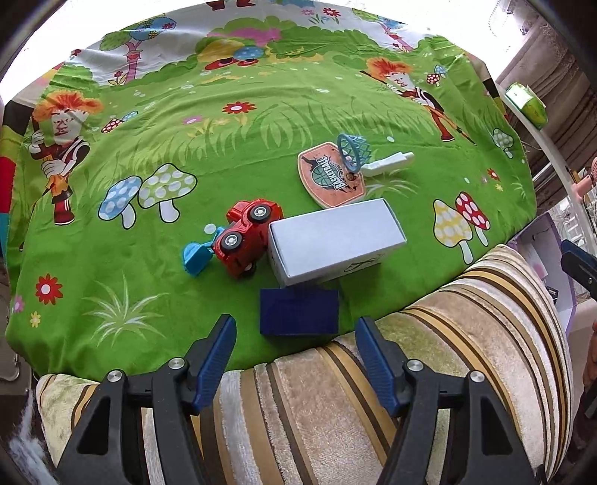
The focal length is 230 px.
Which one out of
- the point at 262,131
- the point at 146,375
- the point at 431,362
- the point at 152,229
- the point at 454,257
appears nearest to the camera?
the point at 146,375

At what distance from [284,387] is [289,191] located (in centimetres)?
15.1

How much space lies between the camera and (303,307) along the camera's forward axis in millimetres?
135

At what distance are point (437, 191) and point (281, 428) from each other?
0.26 meters

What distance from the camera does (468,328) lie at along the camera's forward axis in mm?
108

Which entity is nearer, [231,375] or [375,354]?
[375,354]

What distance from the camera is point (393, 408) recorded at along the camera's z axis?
0.201 ft

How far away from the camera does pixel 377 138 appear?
23.3 centimetres

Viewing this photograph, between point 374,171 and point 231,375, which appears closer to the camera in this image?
point 231,375

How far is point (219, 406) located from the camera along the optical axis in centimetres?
9.4

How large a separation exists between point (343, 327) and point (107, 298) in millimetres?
183

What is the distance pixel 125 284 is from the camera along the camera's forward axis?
14.3 centimetres

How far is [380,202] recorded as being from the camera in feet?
0.48

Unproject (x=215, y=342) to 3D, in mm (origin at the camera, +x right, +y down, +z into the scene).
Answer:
(-34, 37, 92)

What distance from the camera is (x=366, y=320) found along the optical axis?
10.6 cm

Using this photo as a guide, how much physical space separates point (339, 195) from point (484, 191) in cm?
24.0

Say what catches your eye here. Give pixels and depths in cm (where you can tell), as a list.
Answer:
- basketball-hoop toy (332, 175)
- red toy truck (246, 235): 13.8 cm
- cyan scoop (196, 257): 14.7 cm
- white box (336, 243): 13.1 cm
- green cartoon cloth (157, 261): 15.5 cm
- striped cushion (369, 393)

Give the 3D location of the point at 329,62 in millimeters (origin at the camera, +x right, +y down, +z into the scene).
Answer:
(64, -363, 309)
